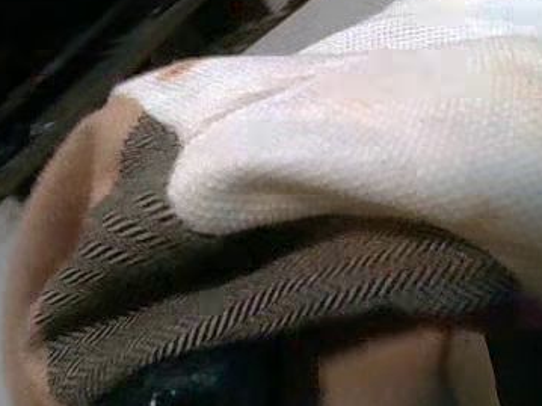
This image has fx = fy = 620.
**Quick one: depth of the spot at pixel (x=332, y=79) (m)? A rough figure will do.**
0.06 m

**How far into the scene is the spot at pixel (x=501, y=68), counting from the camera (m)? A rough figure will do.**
0.06 m

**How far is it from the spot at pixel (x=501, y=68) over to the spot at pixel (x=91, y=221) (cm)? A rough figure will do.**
5 cm

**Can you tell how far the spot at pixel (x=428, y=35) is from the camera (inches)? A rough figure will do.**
4 in

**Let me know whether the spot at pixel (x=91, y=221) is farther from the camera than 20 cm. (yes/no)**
no

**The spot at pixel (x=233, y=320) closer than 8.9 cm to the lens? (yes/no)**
yes

